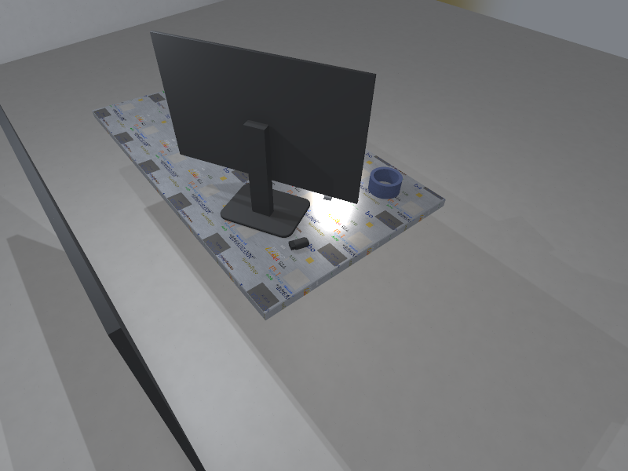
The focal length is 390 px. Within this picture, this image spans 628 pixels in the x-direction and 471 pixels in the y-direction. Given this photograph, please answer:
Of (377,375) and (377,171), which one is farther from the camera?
(377,375)

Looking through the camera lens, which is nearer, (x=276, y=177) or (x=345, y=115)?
(x=345, y=115)

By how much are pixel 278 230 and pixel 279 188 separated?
0.641 ft

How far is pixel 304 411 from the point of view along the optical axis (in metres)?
1.41

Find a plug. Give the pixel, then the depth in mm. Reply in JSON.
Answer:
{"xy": [298, 243], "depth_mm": 1014}

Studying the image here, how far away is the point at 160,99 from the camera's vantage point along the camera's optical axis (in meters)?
1.58

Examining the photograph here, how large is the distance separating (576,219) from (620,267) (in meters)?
0.35

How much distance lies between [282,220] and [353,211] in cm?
20.9

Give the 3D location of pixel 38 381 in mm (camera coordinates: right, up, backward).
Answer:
(-1023, -540, -1459)

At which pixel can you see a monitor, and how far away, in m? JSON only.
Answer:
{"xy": [268, 124], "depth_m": 0.923}

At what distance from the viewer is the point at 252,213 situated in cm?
110.4

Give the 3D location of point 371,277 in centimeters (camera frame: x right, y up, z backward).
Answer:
(27.2, -19.8, -185.4)

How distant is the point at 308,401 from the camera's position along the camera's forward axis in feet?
4.71

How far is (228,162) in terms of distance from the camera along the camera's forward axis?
105.6cm

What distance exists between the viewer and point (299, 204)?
1.14 metres

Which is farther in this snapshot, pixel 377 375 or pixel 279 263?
pixel 377 375

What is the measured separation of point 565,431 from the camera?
1.39 meters

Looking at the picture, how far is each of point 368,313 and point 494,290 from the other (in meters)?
0.62

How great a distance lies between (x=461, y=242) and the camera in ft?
6.67
